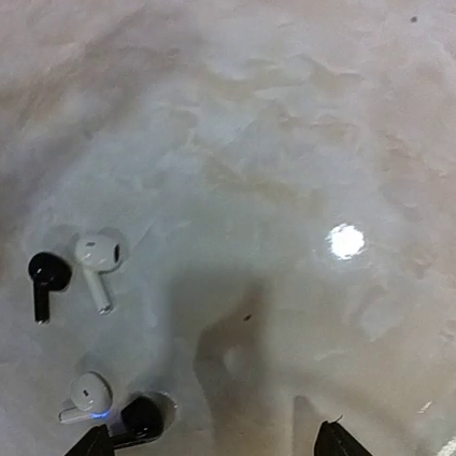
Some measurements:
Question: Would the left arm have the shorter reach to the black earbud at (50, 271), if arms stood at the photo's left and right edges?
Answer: Yes

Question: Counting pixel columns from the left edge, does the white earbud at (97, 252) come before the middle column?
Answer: Yes

